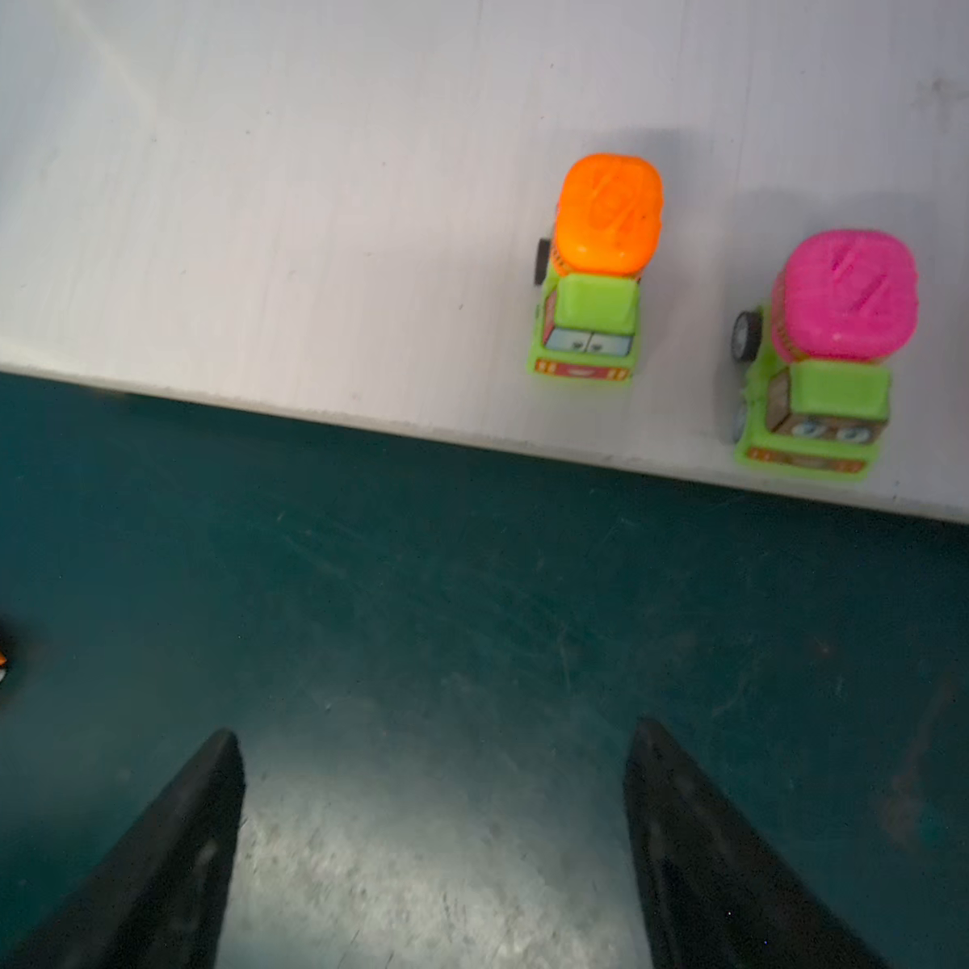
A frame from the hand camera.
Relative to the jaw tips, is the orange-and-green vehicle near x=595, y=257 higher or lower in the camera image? In the camera image, the orange-and-green vehicle near x=595, y=257 appears higher than the jaw tips.
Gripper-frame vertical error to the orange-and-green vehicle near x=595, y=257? It's 2.6 in up in the gripper's frame.
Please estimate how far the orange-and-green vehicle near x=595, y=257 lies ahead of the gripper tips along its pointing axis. It's 3.1 in.
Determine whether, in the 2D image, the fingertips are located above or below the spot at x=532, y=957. In the 2D image, the fingertips are above the spot at x=532, y=957.
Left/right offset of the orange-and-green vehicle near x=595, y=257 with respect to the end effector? Something like 1.8 in to the right.
